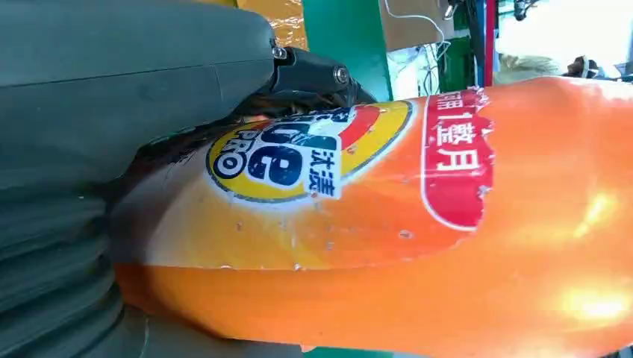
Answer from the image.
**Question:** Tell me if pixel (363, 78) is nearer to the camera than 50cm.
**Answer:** No

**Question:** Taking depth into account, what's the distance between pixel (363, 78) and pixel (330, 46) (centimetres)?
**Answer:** 12.4cm

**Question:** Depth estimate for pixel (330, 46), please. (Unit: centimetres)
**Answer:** 54.3cm

